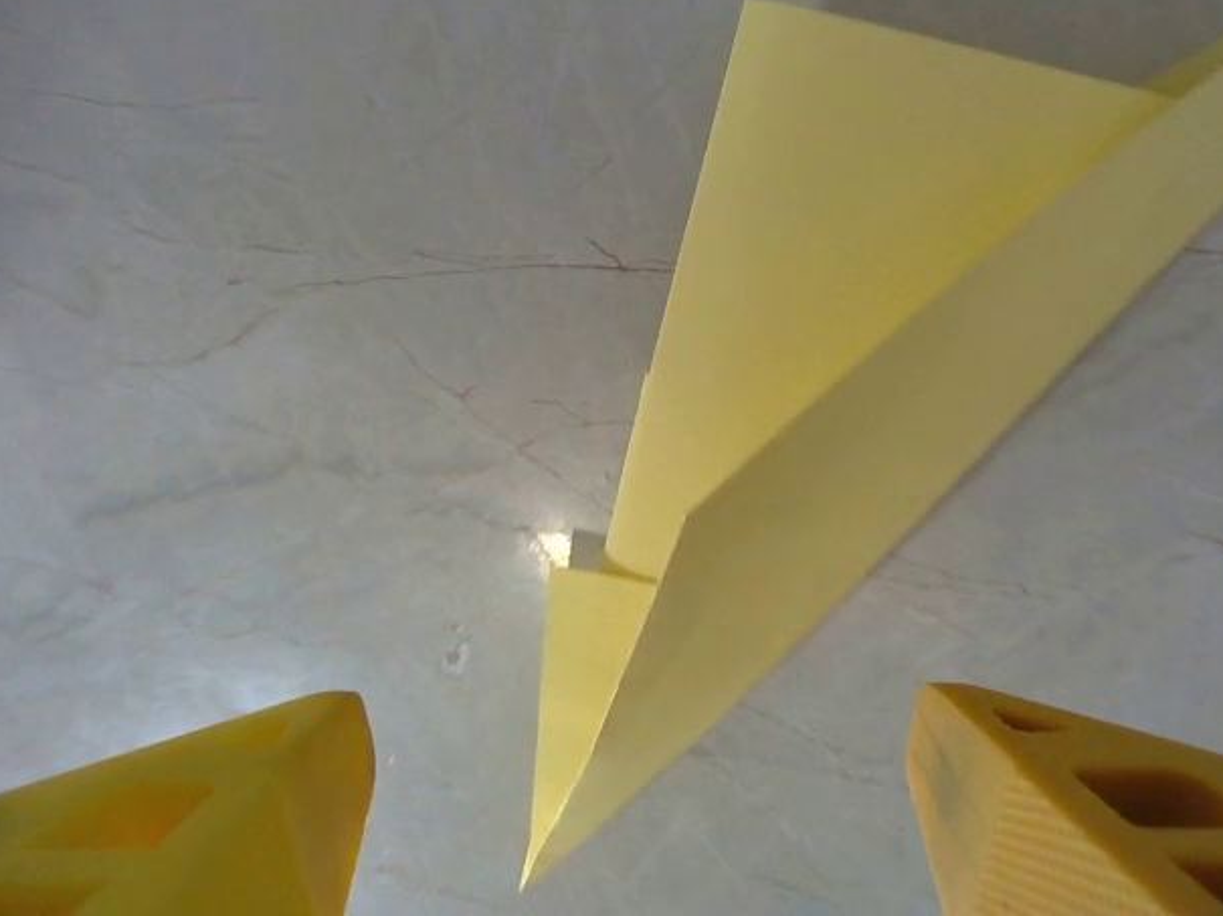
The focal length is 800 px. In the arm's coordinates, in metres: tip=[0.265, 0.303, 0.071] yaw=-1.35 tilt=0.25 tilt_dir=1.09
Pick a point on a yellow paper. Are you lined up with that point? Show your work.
Yellow paper: at (928, 217)
Where the gripper would land: (679, 593)
Error right in the picture ≈ 0.035 m
Error up in the picture ≈ 0.057 m
Picture right, in the arm's axes = (cos(yaw), sin(yaw)) = (cos(-1.35), sin(-1.35)) = (0.219, -0.976)
Picture up, in the arm's axes = (-sin(yaw), cos(yaw)) = (0.976, 0.219)
Move = error right · picture right + error up · picture up = 0.035 · (0.219, -0.976) + 0.057 · (0.976, 0.219) = (0.063, -0.022) m
New position = tip + move = (0.265, 0.303) + (0.063, -0.022) = (0.328, 0.281) m
Distance to move = √(0.063² + (-0.022)²) = 0.067 m
Lined up (within 0.02 m)? 0.067 ≥ 0.02, so no
